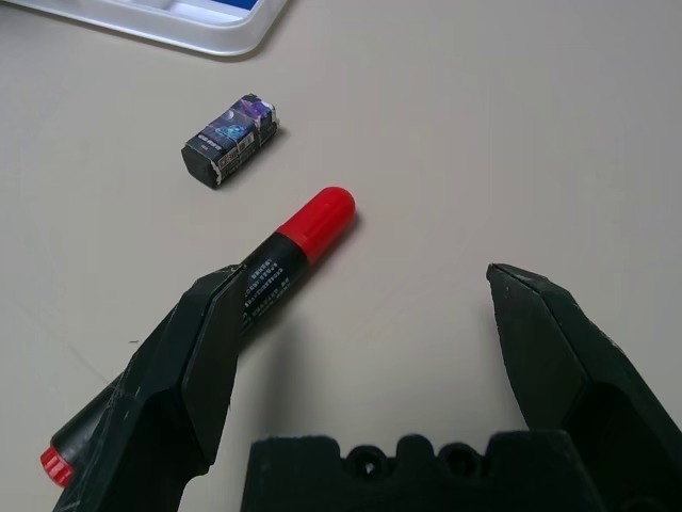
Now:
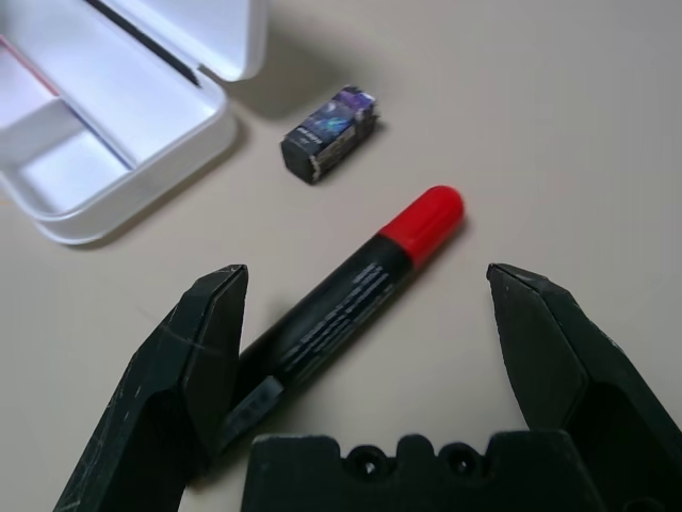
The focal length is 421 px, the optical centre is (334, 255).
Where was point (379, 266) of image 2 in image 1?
[274, 262]
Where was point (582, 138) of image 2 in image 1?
[459, 141]
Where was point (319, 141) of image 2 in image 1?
[218, 147]
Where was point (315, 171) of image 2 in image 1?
[218, 176]
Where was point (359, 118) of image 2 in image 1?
[258, 125]
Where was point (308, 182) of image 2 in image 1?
[212, 187]
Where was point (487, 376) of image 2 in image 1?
[376, 355]
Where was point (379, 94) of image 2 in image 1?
[280, 101]
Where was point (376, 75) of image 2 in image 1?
[277, 83]
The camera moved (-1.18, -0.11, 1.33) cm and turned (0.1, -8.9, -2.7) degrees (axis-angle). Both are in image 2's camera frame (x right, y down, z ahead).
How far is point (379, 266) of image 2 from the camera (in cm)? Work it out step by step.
Match in image 1: (274, 262)
Lens distortion: small
Corrected for the turn = (274, 262) rotated by (-0.1, 8.9, 2.7) degrees = (339, 261)
Shift in x = 339 - 379 = -40 px
Pixels from centre = 339 - 334 = 5 px
Depth = (focal length × move right - pixels from centre × move ahead) / shift = (421 × (-1.18) - 5 × 1.33) / (-40) = (-496.78 - 6.65) / (-40) = -503.43 / (-40) = 12.6 cm
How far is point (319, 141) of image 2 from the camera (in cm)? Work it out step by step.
Match in image 1: (218, 147)
Lens distortion: small
Corrected for the turn = (218, 147) rotated by (-0.1, 8.9, 2.7) degrees = (291, 147)
Shift in x = 291 - 319 = -28 px
Pixels from centre = 291 - 334 = -43 px
Depth = (focal length × move right - pixels from centre × move ahead) / shift = (421 × (-1.18) - (-43) × 1.33) / (-28) = (-496.78 - (-57.19)) / (-28) = -439.59 / (-28) = 15.7 cm
